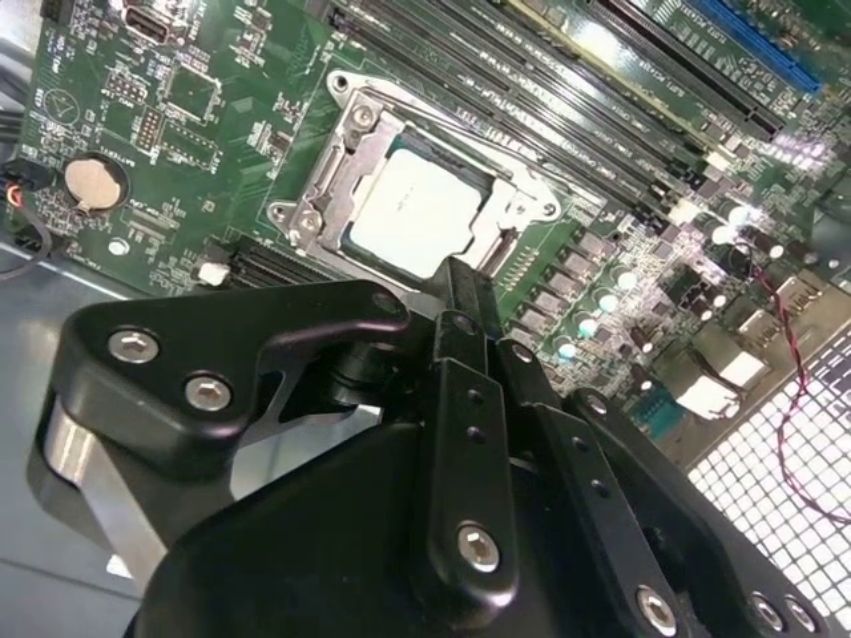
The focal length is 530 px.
Looking at the picture, what's the actual width of the cpu at (414, 213) in cm? ~5 cm
depth from camera for the cpu at (414, 213)
Use cm. ~21 cm
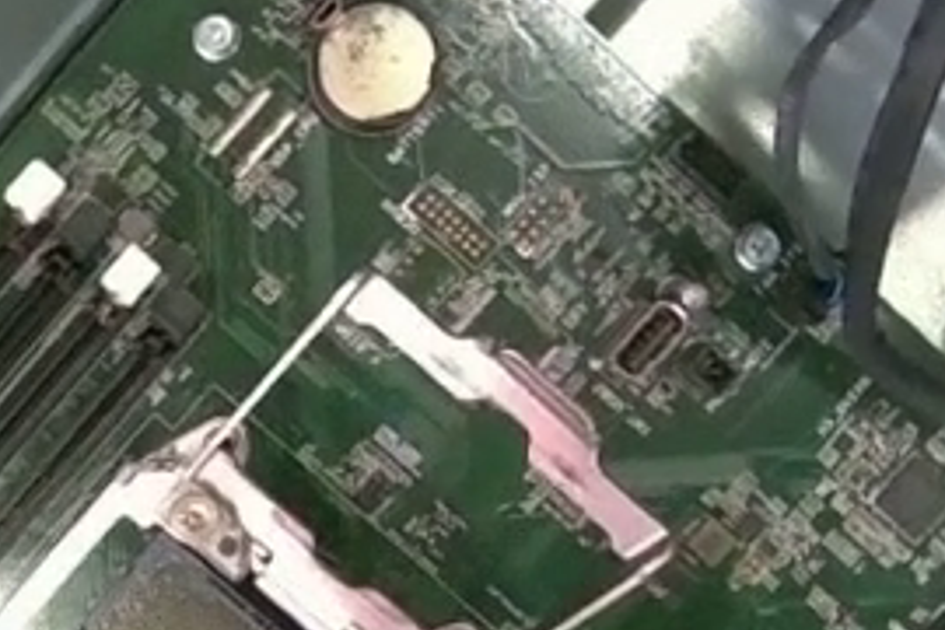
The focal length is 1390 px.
Looking at the picture, what's the actual width of the round silver coin battery at (379, 61) in cm? ~2 cm
depth from camera for the round silver coin battery at (379, 61)
Use cm. ~24 cm
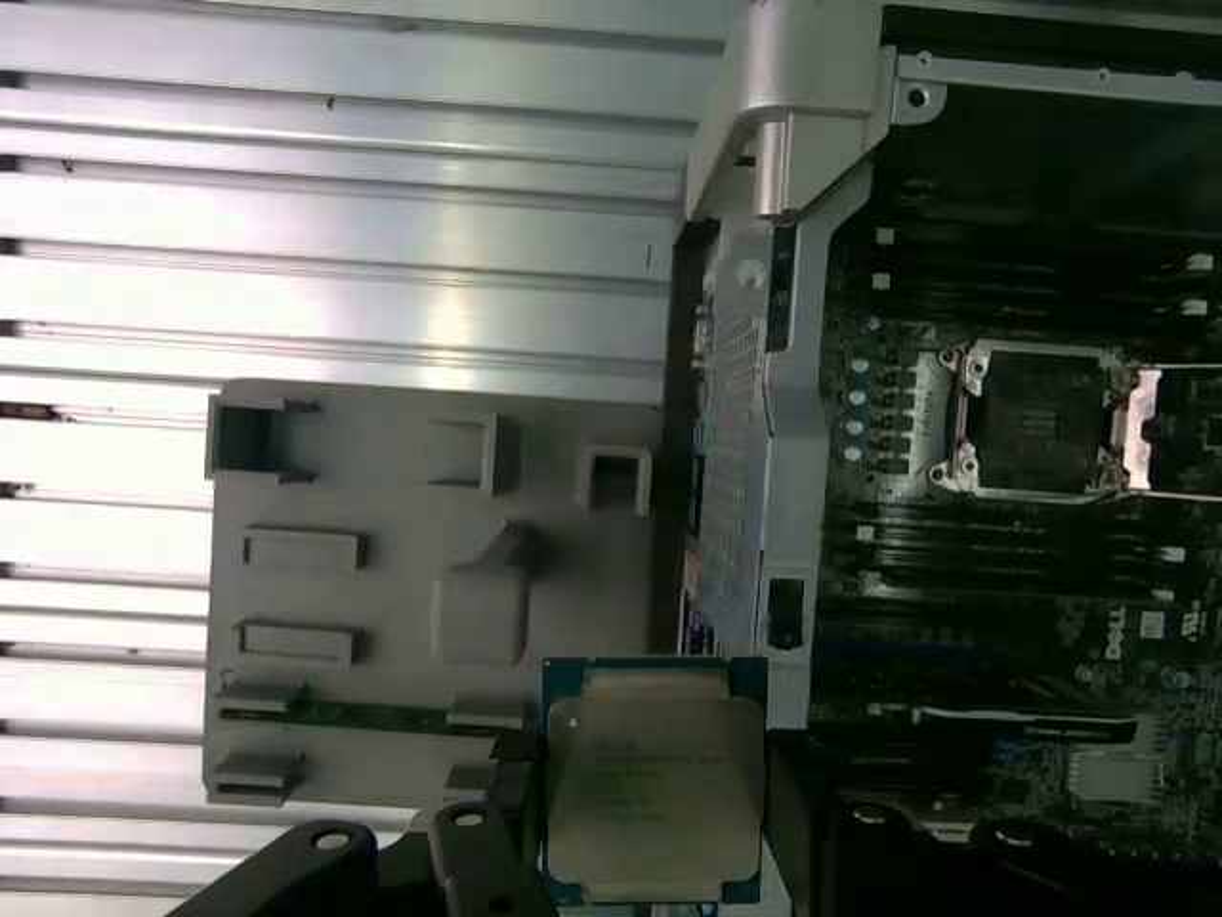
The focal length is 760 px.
Looking at the picture, what's the actual width of the tray at (384, 575) in cm? ~22 cm
depth from camera for the tray at (384, 575)
Use cm. ~37 cm
